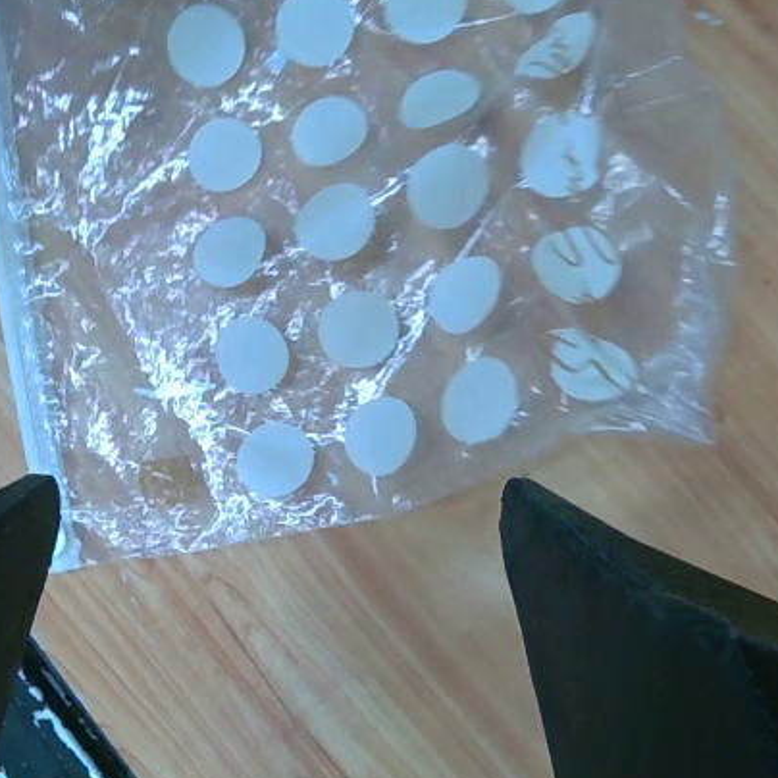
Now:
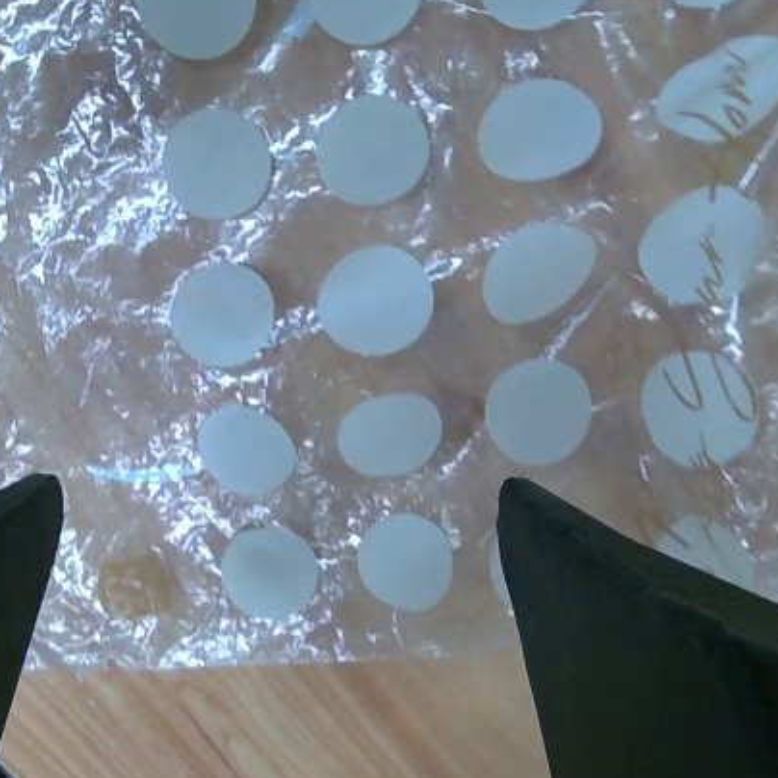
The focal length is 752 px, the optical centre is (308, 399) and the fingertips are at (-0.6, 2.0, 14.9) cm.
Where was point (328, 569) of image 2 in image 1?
[320, 450]
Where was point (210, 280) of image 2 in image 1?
[220, 230]
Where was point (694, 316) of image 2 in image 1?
[566, 204]
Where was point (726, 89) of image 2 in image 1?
[552, 45]
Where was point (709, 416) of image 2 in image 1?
[587, 268]
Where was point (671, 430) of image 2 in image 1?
[561, 282]
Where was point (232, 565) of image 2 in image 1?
[244, 459]
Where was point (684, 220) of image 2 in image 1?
[548, 141]
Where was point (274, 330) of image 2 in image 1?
[268, 260]
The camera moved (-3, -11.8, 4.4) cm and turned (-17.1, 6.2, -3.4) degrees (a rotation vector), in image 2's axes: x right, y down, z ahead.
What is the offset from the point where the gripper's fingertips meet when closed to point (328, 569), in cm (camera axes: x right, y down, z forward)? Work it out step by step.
In image 1: (320, 450)
Lens distortion: small
Without the rotation = (320, 450) rotated by (17.1, -6.2, 3.4) degrees = (241, 220)
Disparity in y = 220 - 569 = -349 px
Pixels from centre = 220 - 399 = -179 px
Depth = (focal length * move down - pixels from centre * move ahead) / disparity = (752 * (-11.8) - (-179) * 4.4) / (-349) = (-8873.6 - (-787.6)) / (-349) = -8086 / (-349) = 23.2 cm
Right of the camera = (x - centre x) * depth / focal length = (328 - 308) * 23.2 / 752 = 0.6 cm
Down from the camera = (y - centre y) * depth / focal length = (569 - 399) * 23.2 / 752 = 5.2 cm
From the fingertips = (right, down, depth) - fingertips = (0.6, 5.2, 23.2) - (-0.6, 2.0, 14.9) = (1.2, 3.2, 8.3) cm
Between the fingers? no
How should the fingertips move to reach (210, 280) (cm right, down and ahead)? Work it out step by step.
In image 1: (220, 230)
Lens distortion: small
Without the rotation = (220, 230) rotated by (17.1, -6.2, 3.4) degrees = (138, -46)
Disparity in y = -46 - 280 = -326 px
Pixels from centre = -46 - 399 = -445 px
Depth = (focal length * move down - pixels from centre * move ahead) / disparity = (752 * (-11.8) - (-445) * 4.4) / (-326) = (-8873.6 - (-1958)) / (-326) = -6915.6 / (-326) = 21.2 cm
Right of the camera = (x - centre x) * depth / focal length = (210 - 308) * 21.2 / 752 = -2.8 cm
Down from the camera = (y - centre y) * depth / focal length = (280 - 399) * 21.2 / 752 = -3.4 cm
From the fingertips = (right, down, depth) - fingertips = (-2.8, -3.4, 21.2) - (-0.6, 2.0, 14.9) = (-2.2, -5.4, 6.3) cm
Between the fingers? no
